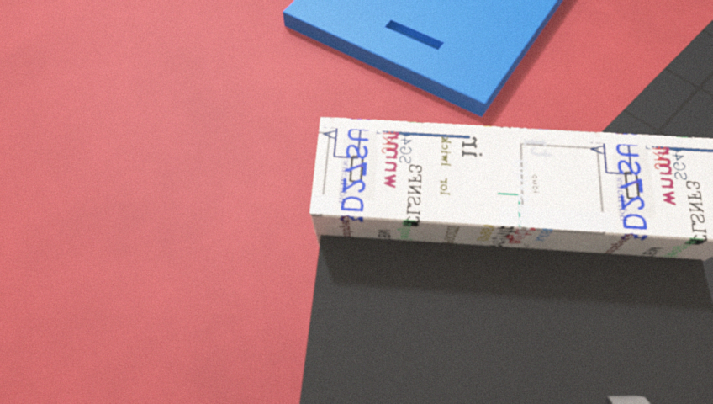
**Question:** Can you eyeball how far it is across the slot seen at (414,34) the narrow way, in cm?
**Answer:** 0.8

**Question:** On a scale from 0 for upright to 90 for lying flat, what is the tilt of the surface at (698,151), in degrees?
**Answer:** 80

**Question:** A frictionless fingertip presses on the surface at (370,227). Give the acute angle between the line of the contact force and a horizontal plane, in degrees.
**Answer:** 10

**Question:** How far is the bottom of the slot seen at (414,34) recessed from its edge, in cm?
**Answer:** 0.5

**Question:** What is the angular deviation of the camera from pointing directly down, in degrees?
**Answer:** 32

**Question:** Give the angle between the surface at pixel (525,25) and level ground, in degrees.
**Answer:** 0

